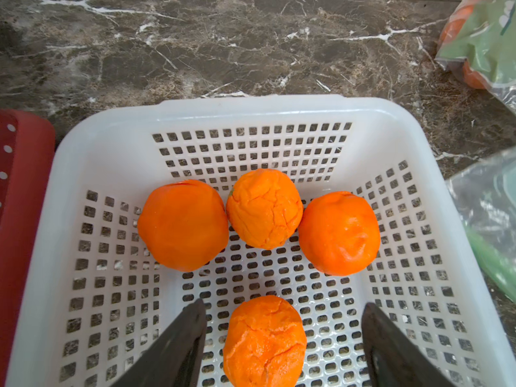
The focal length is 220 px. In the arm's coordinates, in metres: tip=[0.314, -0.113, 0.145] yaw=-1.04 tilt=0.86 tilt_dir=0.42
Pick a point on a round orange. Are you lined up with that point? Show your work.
Round orange: pixel (339, 227)
Going straight down, the gripper lands at: (267, 301)
Offset right in the image ≈ 0.055 m
Offset up in the image ≈ 0.051 m
Image right, in the arm's axes = (cos(yaw), sin(yaw)) = (cos(-1.04), sin(-1.04)) = (0.506, -0.862)
Image up, in the arm's axes = (-sin(yaw), cos(yaw)) = (0.862, 0.506)
Move = offset right × image right + offset up × image up = 0.055 × (0.506, -0.862) + 0.051 × (0.862, 0.506) = (0.072, -0.022) m
Target = tip + move = (0.314, -0.113) + (0.072, -0.022) = (0.386, -0.135) m
Distance to move = √(0.072² + (-0.022)²) = 0.075 m
Lined up (within 0.02 m)? 0.075 ≥ 0.02, so no
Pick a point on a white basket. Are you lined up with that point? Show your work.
White basket: pixel (102, 299)
Going straight down, the gripper lands at: (267, 301)
Offset right in the image ≈ -0.110 m
Offset up in the image ≈ 0.003 m
Image right, in the arm's axes = (cos(yaw), sin(yaw)) = (cos(-1.04), sin(-1.04)) = (0.506, -0.862)
Image up, in the arm's axes = (-sin(yaw), cos(yaw)) = (0.862, 0.506)
Move = offset right × image right + offset up × image up = -0.110 × (0.506, -0.862) + 0.003 × (0.862, 0.506) = (-0.053, 0.096) m
Target = tip + move = (0.314, -0.113) + (-0.053, 0.096) = (0.261, -0.017) m
Distance to move = √((-0.053)² + 0.096²) = 0.110 m
Lined up (within 0.02 m)? 0.110 ≥ 0.02, so no
